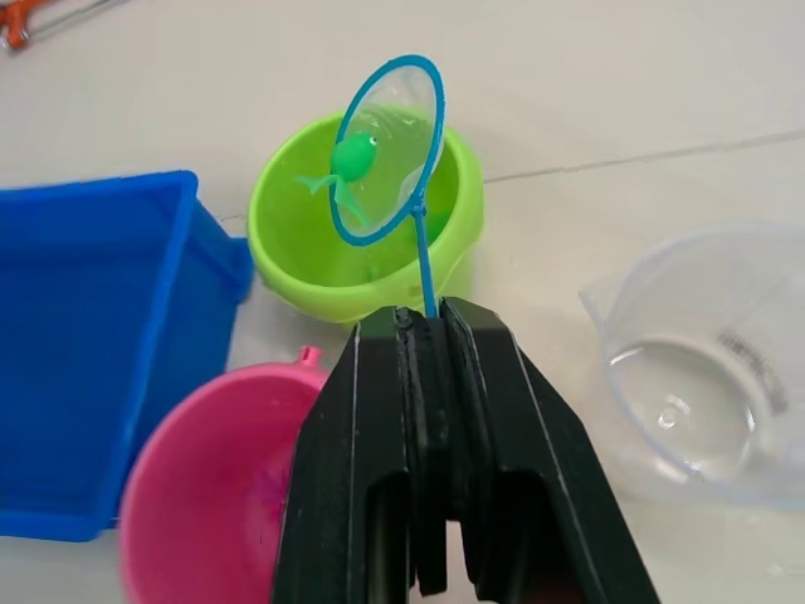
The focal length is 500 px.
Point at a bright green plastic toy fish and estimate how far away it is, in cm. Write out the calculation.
Pixel: (350, 162)
Endpoints: (334, 195), (373, 136)
Span in the image = √((373 - 334)² + (195 - 136)²) = 71 px
Actual span ≈ 3.0 cm
Distance = focal length · actual span / span in the image = 500 · 3.0 / 71 = 21.1 cm
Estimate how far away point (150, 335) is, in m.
0.243
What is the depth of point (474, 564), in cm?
6.4
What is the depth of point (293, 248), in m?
0.273
